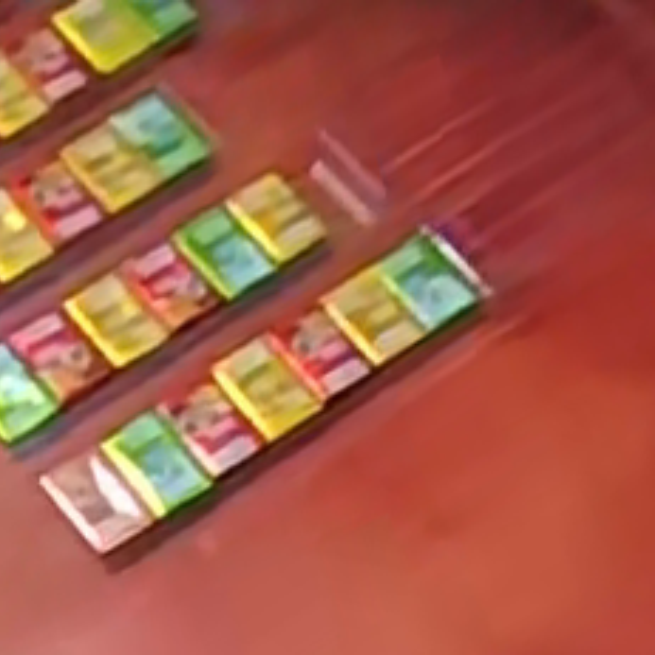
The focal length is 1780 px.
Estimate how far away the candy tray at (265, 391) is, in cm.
44.4
